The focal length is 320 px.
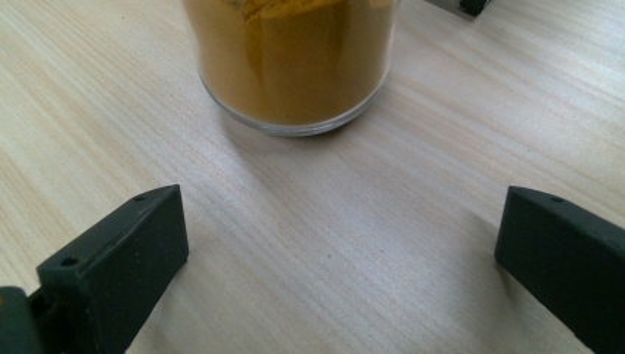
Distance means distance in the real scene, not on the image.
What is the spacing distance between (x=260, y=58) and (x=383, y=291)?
8.5 centimetres

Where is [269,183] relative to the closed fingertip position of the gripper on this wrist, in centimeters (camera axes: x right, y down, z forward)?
(-2.5, -0.6, 1.2)

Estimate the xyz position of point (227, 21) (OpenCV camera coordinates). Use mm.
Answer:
(-24, -44, 90)

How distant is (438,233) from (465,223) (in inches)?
0.45

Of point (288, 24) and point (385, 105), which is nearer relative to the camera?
point (288, 24)

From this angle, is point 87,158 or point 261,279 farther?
point 87,158

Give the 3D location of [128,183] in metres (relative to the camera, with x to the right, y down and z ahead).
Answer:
(-0.070, 0.002, 0.123)

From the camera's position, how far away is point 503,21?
0.577ft

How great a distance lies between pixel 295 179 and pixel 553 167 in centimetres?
10.7

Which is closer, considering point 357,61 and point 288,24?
point 288,24

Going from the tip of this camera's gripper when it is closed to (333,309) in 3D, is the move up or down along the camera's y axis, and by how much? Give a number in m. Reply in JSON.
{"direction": "down", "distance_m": 0.034}

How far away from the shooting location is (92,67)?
15.2 centimetres

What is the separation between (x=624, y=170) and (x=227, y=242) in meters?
0.16

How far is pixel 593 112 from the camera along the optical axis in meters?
0.15

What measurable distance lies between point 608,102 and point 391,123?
0.346 feet

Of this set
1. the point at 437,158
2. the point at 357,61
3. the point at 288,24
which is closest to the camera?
the point at 288,24

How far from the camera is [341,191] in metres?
0.12

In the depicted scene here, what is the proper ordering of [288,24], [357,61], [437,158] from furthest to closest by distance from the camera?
1. [437,158]
2. [357,61]
3. [288,24]

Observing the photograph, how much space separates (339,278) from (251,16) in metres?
0.08

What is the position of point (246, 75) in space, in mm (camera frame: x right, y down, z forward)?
(-21, -34, 106)

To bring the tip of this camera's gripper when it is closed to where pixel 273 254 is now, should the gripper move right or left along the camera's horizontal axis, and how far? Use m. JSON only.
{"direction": "left", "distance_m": 0.022}

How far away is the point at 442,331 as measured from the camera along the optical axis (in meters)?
0.10

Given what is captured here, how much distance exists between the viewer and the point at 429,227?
0.385ft

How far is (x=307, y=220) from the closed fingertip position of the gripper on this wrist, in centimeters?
1.4

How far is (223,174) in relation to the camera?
126mm

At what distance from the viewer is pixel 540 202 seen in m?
0.08

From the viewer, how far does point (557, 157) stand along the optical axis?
13.4 cm
